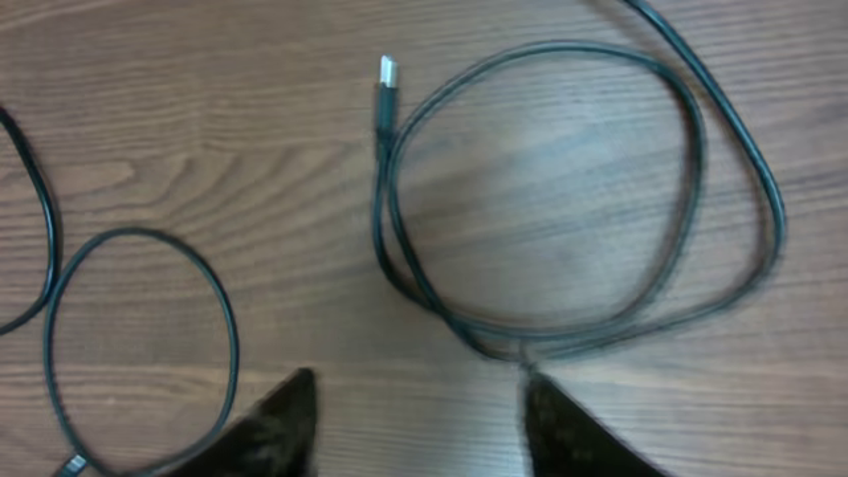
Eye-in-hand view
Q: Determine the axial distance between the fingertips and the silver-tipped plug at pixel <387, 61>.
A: About 17.1 centimeters along the axis.
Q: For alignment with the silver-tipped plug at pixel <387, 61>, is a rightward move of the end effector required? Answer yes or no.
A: no
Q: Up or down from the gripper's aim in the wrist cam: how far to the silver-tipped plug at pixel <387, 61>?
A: Jog 5.7 centimeters up.
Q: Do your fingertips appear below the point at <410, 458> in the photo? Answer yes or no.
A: No.
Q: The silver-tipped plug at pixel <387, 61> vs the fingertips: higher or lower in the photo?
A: The silver-tipped plug at pixel <387, 61> is higher in the photo.
